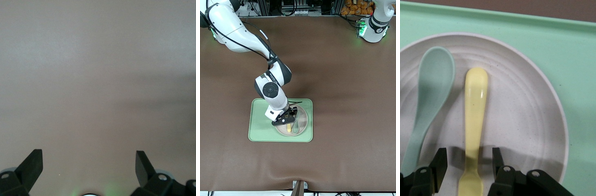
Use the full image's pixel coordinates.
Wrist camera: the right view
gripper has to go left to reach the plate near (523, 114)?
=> Nope
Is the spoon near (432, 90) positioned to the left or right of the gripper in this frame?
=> Going by the photo, left.
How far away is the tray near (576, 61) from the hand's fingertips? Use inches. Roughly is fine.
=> About 6 in.
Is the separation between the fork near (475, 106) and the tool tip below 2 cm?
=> Nope
